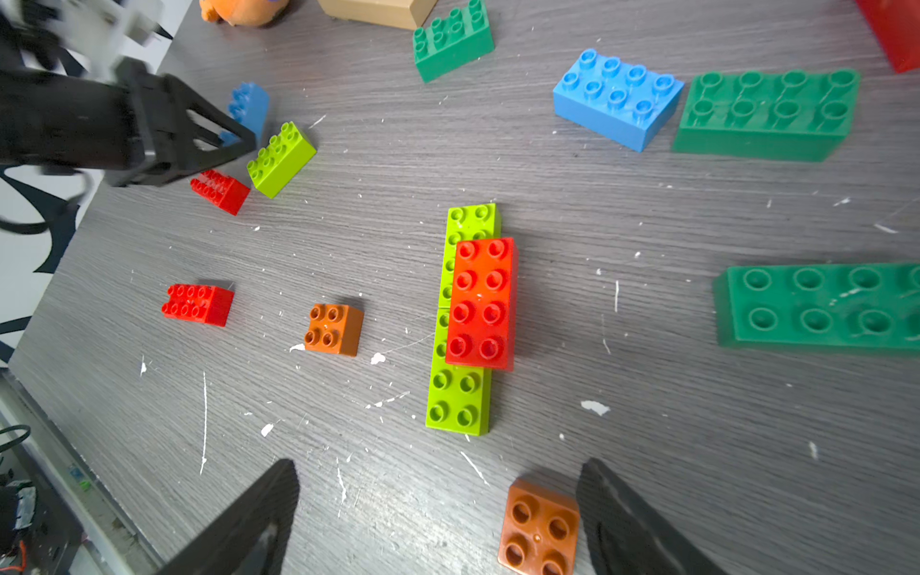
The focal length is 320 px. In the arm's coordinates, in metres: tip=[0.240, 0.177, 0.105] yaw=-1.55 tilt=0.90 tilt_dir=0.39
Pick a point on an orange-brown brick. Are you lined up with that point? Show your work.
Orange-brown brick: at (541, 513)
Going straight down, the gripper lands at: (516, 449)
Offset right in the image ~ 0.014 m
Offset up in the image ~ -0.023 m
Image right, in the arm's axes = (cos(yaw), sin(yaw)) = (cos(-1.55), sin(-1.55)) = (0.021, -1.000)
Image up, in the arm's axes = (-sin(yaw), cos(yaw)) = (1.000, 0.021)
Move = offset right * image right + offset up * image up = 0.014 * (0.021, -1.000) + (-0.023) * (1.000, 0.021) = (-0.023, -0.014) m
Target = tip + move = (0.240, 0.177) + (-0.023, -0.014) = (0.217, 0.163) m
Length of the move = sqrt((-0.023)**2 + (-0.014)**2) = 0.027 m
Lined up (within 0.02 m)? 0.027 >= 0.02, so no
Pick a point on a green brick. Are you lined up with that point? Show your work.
Green brick: at (752, 114)
Going straight down, the gripper lands at: (516, 449)
Offset right in the image ~ 0.129 m
Offset up in the image ~ 0.142 m
Image right, in the arm's axes = (cos(yaw), sin(yaw)) = (cos(-1.55), sin(-1.55)) = (0.021, -1.000)
Image up, in the arm's axes = (-sin(yaw), cos(yaw)) = (1.000, 0.021)
Move = offset right * image right + offset up * image up = 0.129 * (0.021, -1.000) + 0.142 * (1.000, 0.021) = (0.145, -0.126) m
Target = tip + move = (0.240, 0.177) + (0.145, -0.126) = (0.385, 0.051) m
Length of the move = sqrt(0.145**2 + (-0.126)**2) = 0.192 m
Lined up (within 0.02 m)? 0.192 >= 0.02, so no
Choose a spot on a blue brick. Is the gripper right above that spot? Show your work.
Blue brick: at (611, 97)
Going straight down, the gripper lands at: (516, 449)
Offset right in the image ~ 0.074 m
Offset up in the image ~ 0.177 m
Image right, in the arm's axes = (cos(yaw), sin(yaw)) = (cos(-1.55), sin(-1.55)) = (0.021, -1.000)
Image up, in the arm's axes = (-sin(yaw), cos(yaw)) = (1.000, 0.021)
Move = offset right * image right + offset up * image up = 0.074 * (0.021, -1.000) + 0.177 * (1.000, 0.021) = (0.179, -0.070) m
Target = tip + move = (0.240, 0.177) + (0.179, -0.070) = (0.419, 0.107) m
Length of the move = sqrt(0.179**2 + (-0.070)**2) = 0.192 m
Lined up (within 0.02 m)? 0.192 >= 0.02, so no
